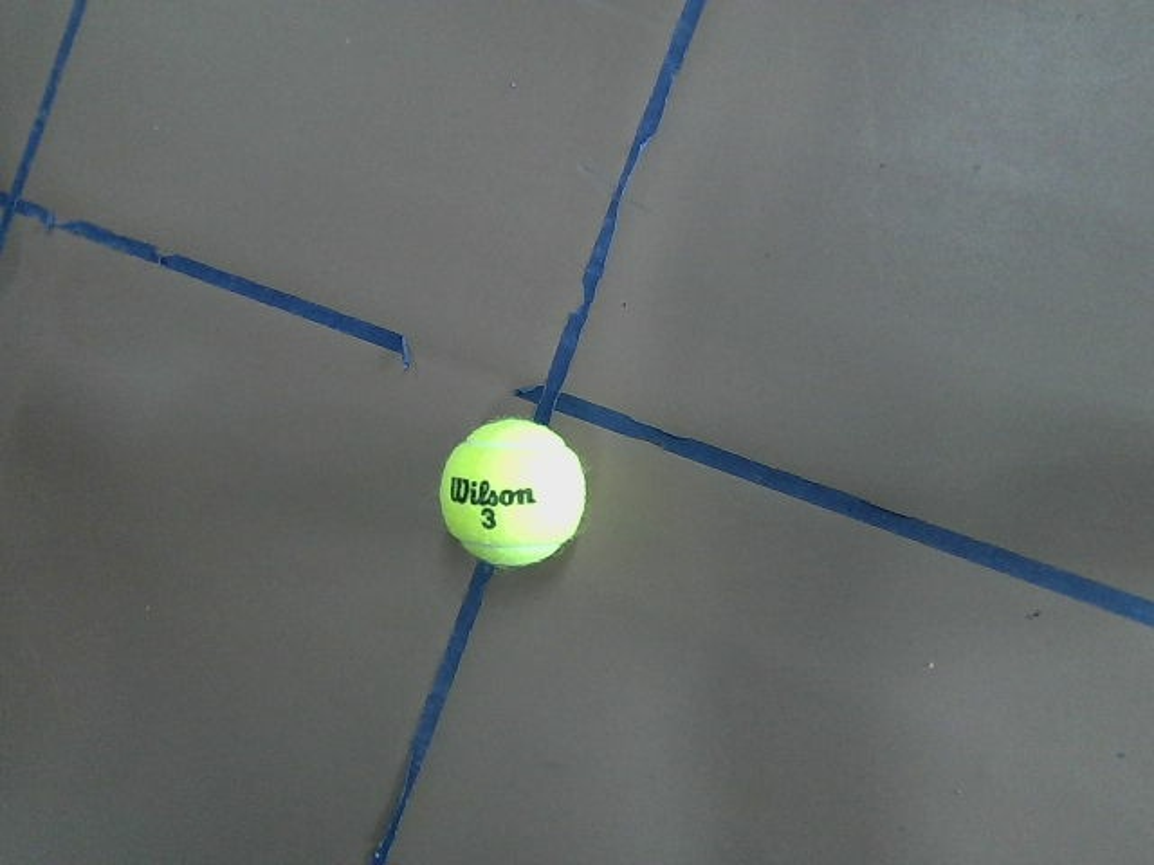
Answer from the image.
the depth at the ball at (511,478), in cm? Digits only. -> 36.6
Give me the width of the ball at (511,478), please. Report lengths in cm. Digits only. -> 6.6
